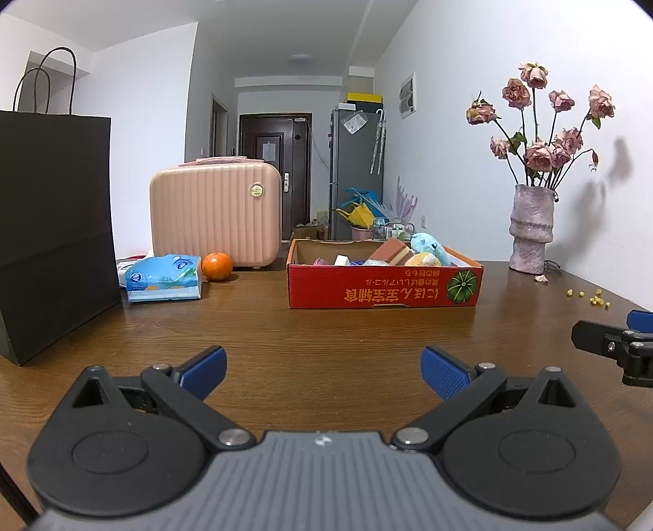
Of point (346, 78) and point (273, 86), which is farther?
point (273, 86)

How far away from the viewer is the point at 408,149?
229.2 centimetres

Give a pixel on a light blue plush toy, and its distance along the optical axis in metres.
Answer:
(429,246), 0.522 metres

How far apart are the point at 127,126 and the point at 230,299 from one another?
9.732ft

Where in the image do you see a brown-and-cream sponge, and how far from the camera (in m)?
(392, 250), 0.553 m

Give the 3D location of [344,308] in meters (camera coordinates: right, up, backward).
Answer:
(0.031, -0.055, -0.473)

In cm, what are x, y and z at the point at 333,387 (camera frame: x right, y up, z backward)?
(0.8, -11.1, -28.3)

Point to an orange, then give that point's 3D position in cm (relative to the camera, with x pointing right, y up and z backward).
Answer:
(217, 266), at (-21.1, 1.3, -57.6)

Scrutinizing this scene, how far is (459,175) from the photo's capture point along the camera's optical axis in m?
1.510

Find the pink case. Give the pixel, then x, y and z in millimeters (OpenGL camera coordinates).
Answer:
(215,213), at (-235, 129, -620)

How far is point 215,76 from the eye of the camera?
9.874 feet

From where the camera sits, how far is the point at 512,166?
103.0cm

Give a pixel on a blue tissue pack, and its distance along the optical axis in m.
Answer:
(164, 278), 0.457 m

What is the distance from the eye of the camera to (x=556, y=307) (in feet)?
1.543

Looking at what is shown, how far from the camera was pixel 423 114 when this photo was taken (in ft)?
6.292

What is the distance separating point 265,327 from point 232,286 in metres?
0.191

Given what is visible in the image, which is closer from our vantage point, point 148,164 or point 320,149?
point 148,164

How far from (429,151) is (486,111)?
1506 millimetres

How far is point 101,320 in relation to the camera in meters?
0.383

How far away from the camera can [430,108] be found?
1780mm

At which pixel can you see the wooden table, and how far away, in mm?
[327,331], 399 mm

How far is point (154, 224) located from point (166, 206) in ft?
0.169

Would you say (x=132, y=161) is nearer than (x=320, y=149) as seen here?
Yes
